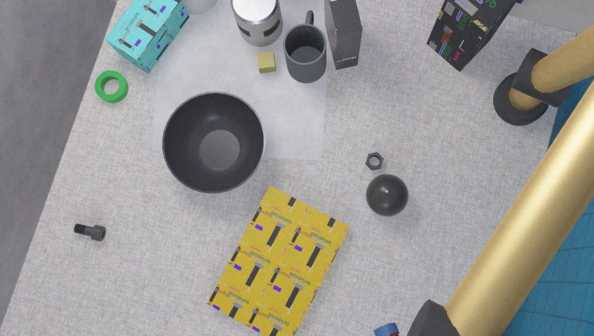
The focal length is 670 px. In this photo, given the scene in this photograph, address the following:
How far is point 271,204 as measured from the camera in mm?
1067

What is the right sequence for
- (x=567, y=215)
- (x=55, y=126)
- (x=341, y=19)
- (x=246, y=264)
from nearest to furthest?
(x=567, y=215)
(x=341, y=19)
(x=246, y=264)
(x=55, y=126)

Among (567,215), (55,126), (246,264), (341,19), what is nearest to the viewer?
(567,215)

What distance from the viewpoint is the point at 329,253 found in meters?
1.051

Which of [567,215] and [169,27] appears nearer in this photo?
[567,215]

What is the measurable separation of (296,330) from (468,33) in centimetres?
51.1

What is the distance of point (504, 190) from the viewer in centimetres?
107.6

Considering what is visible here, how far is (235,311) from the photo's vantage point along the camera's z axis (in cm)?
104.3

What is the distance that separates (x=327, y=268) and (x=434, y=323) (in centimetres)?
52.5

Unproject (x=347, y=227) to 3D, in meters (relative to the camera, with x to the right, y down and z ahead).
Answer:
(0.080, 0.094, 1.056)

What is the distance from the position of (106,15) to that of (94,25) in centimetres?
6.0

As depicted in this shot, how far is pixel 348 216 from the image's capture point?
1081 mm

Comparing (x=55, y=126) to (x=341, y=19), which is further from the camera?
(x=55, y=126)

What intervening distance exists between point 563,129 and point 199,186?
0.643 m

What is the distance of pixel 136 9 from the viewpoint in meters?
1.075

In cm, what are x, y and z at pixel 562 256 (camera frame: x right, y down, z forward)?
(36.4, 12.1, 92.2)

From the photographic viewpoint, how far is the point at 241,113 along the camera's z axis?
3.559 ft

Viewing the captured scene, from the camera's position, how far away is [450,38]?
1.031 metres

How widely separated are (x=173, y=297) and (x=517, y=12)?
4.102ft

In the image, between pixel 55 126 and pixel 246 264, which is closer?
pixel 246 264

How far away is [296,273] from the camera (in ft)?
3.440

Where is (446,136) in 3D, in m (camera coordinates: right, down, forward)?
(0.243, -0.052, 1.095)

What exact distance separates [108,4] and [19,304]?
0.880m
